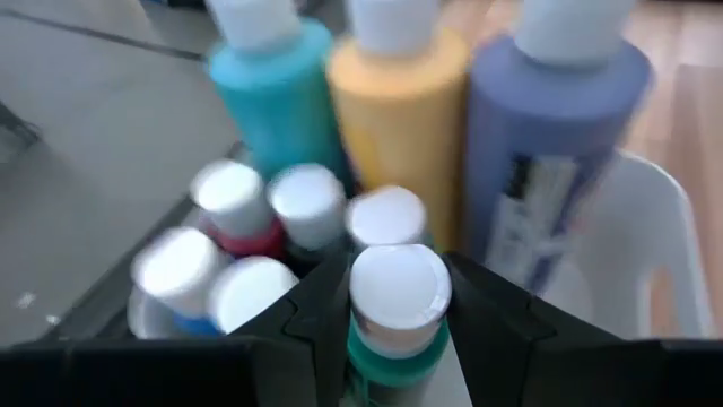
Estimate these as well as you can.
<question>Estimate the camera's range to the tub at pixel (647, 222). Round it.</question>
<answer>Looks like 6 in.</answer>
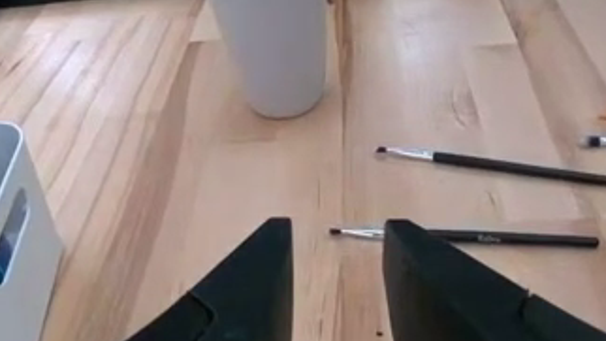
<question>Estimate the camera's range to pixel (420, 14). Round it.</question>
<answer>Looks like 21 in.</answer>
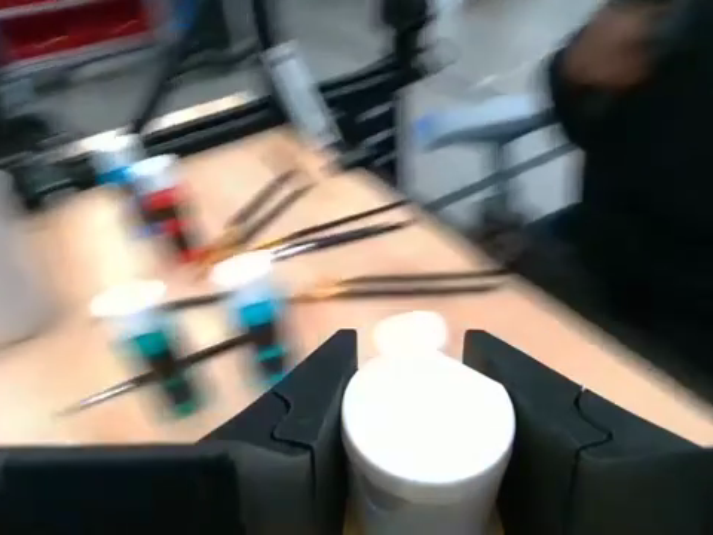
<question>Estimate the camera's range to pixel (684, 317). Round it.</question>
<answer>Looks like 23 in.</answer>
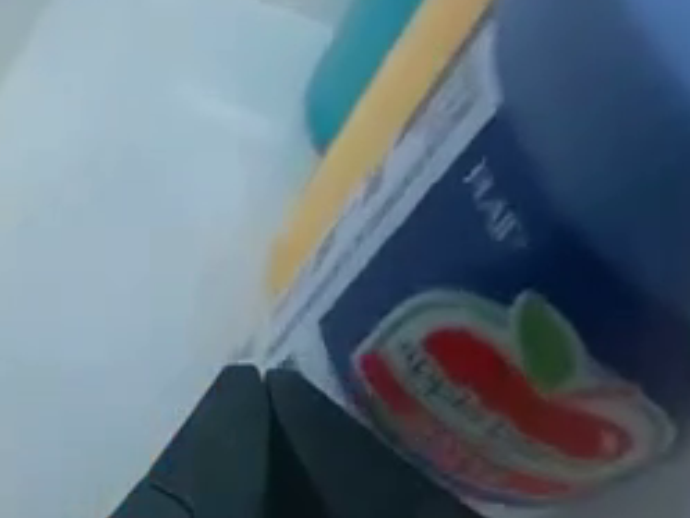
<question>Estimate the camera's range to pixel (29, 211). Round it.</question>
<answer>Looks like 8 in.</answer>
